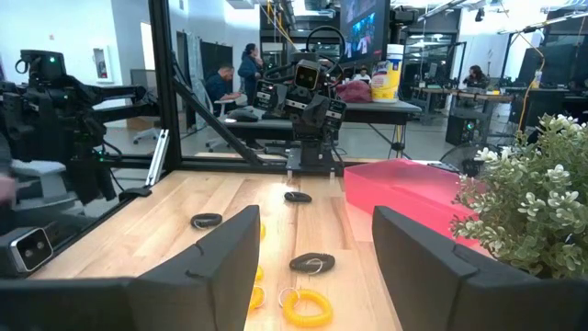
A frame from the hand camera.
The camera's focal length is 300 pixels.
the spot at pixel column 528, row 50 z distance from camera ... 410.7 cm
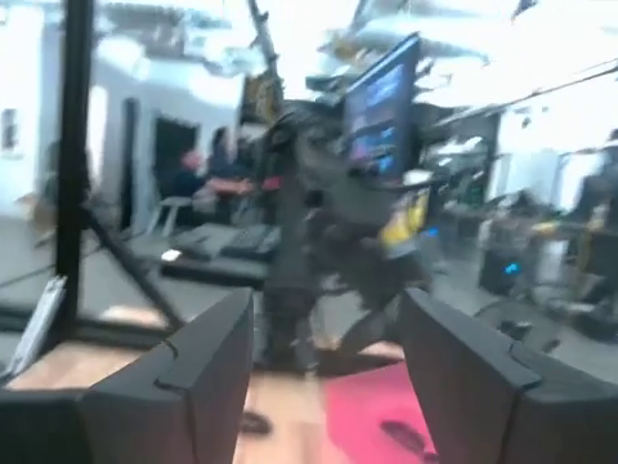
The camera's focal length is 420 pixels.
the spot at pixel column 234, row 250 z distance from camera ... 116.2 cm
